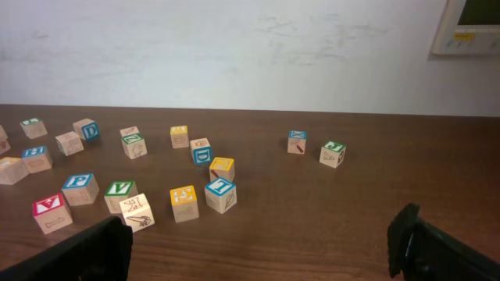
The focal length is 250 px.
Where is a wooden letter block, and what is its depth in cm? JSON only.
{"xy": [51, 210], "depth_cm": 30.3}
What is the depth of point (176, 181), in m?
0.397
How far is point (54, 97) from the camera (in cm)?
67.6
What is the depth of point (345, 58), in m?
0.567
